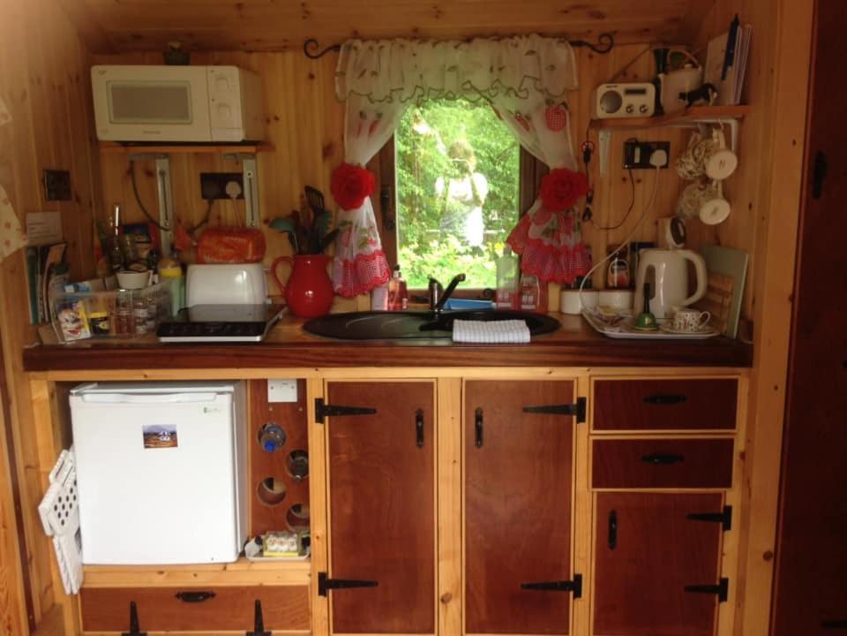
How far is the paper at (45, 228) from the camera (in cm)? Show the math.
Edges: (25, 228), (62, 228)
True size ≈ 11.2 cm
Apparent size = 62 - 25 = 37 px
Focal length ≈ 710 px
Depth = focal length · true size / apparent size = 710 · 11.2 / 37 = 214.9 cm
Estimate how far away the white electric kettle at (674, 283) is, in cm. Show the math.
Edges: (635, 284), (707, 284)
True size ≈ 22.9 cm
Apparent size = 707 - 635 = 72 px
Depth = focal length · true size / apparent size = 710 · 22.9 / 72 = 225.8 cm
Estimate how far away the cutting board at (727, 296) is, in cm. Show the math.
Edges: (734, 248), (721, 334)
True size ≈ 25.7 cm
Apparent size = √((734 - 721)² + (334 - 248)²) = 87 px
Depth = focal length · true size / apparent size = 710 · 25.7 / 87 = 209.7 cm
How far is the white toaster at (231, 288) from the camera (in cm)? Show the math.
Edges: (185, 286), (267, 284)
True size ≈ 27.9 cm
Apparent size = √((267 - 185)² + (286 - 284)²) = 82 px
Depth = focal length · true size / apparent size = 710 · 27.9 / 82 = 241.6 cm
